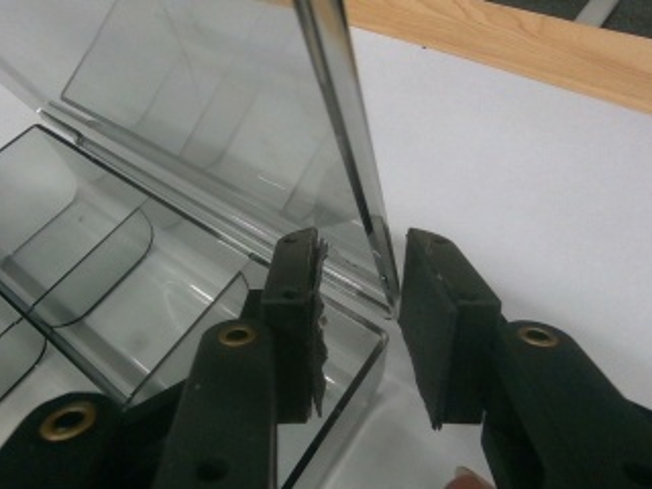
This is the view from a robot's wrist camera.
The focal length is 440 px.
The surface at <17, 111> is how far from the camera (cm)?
27.2 cm
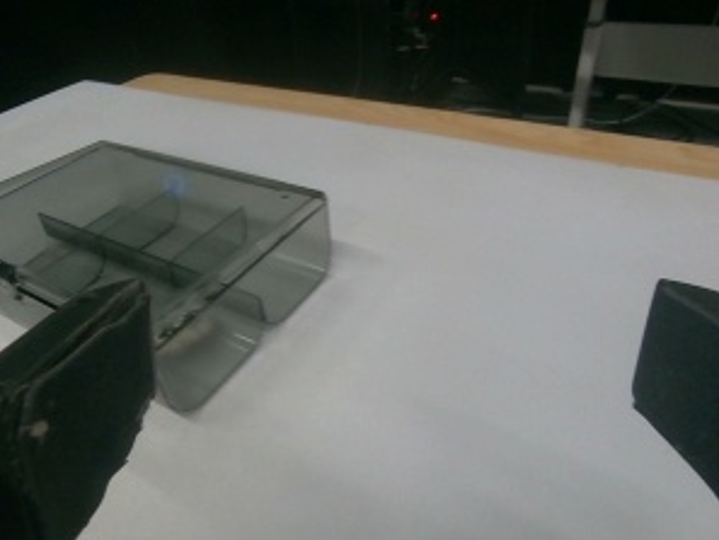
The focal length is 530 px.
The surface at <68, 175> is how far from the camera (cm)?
32.7 cm
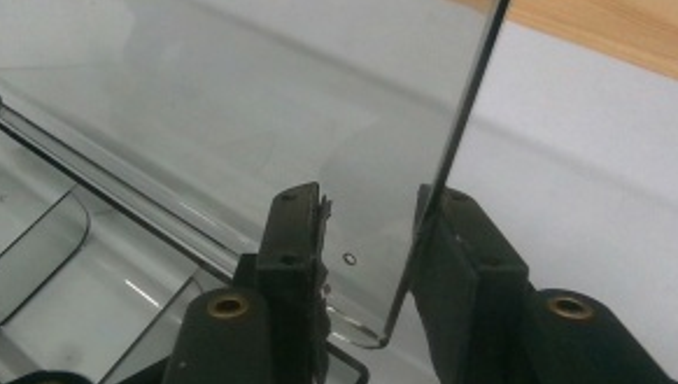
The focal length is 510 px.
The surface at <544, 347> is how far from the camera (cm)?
6.4 cm
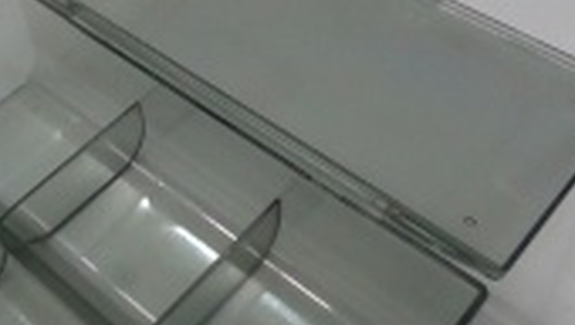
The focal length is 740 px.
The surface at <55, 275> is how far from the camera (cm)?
22.2 cm
